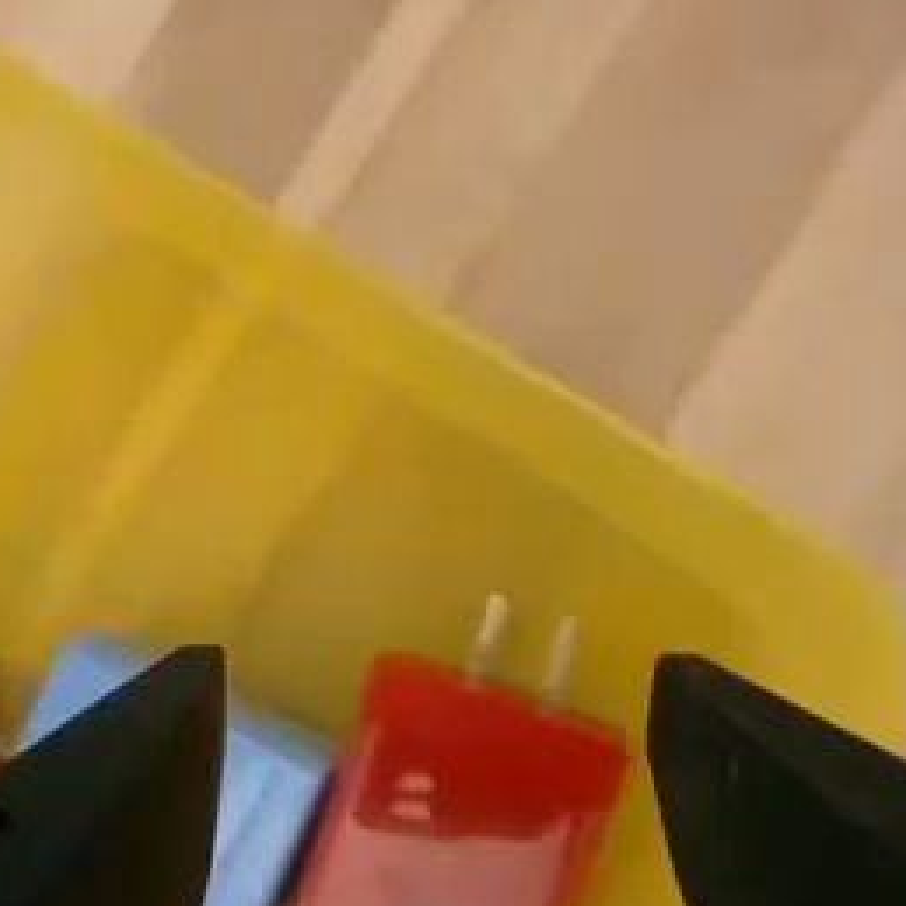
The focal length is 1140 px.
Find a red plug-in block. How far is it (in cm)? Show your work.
Position in the image: (449, 851)
Endpoints: (330, 810), (578, 897)
Apparent span = sqrt((578 - 330)^2 + (897 - 810)^2) = 263 px
Physical span: about 4.3 cm
Distance from the camera = focal length * physical span / apparent span = 1140 * 4.3 / 263 = 18.6 cm
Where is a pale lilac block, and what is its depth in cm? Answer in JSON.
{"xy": [246, 841], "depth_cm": 19.4}
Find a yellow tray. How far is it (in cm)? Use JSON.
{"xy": [603, 526], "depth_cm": 21.4}
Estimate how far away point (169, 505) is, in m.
0.24
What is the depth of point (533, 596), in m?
0.22
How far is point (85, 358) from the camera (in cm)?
24.7
